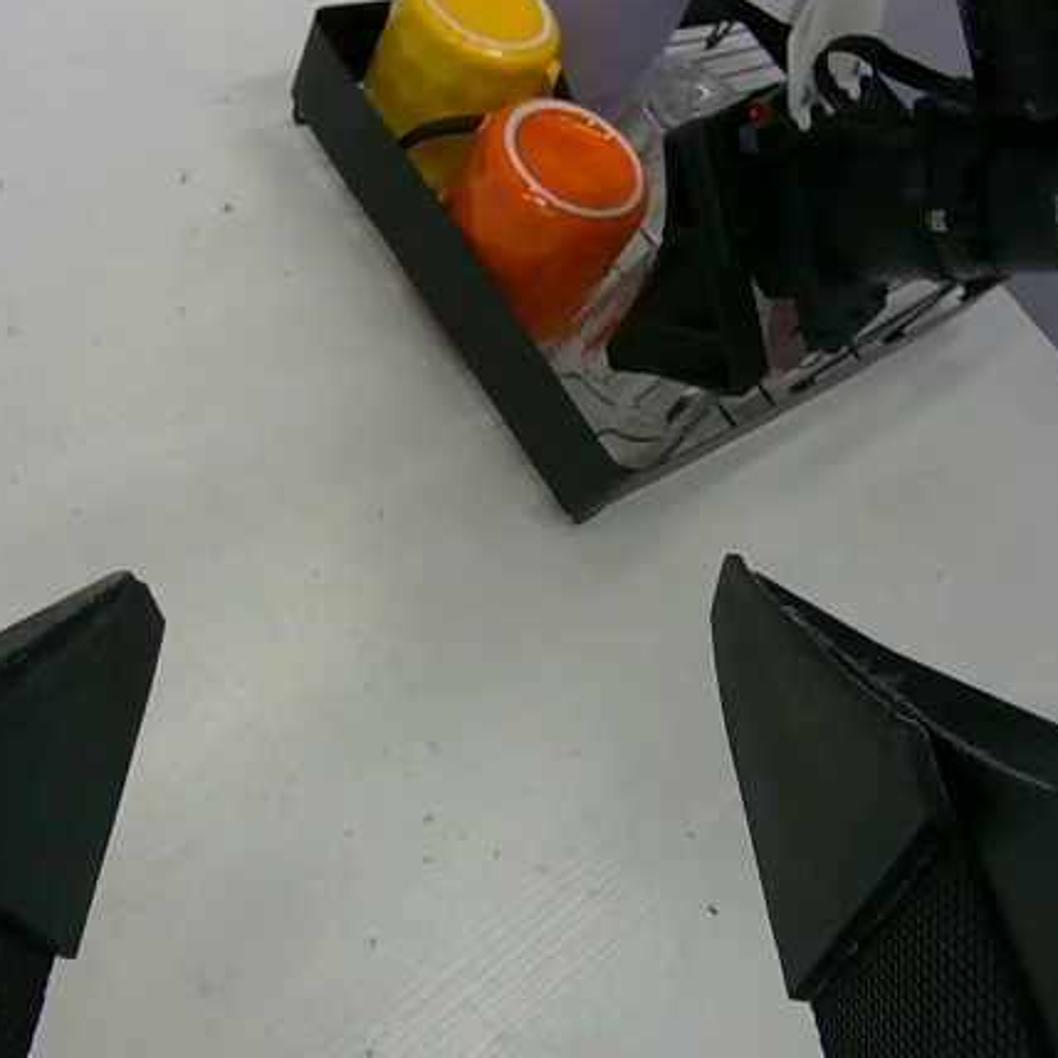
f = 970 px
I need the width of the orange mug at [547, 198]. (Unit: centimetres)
7.8 cm.
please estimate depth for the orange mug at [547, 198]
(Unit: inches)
16.4 in.
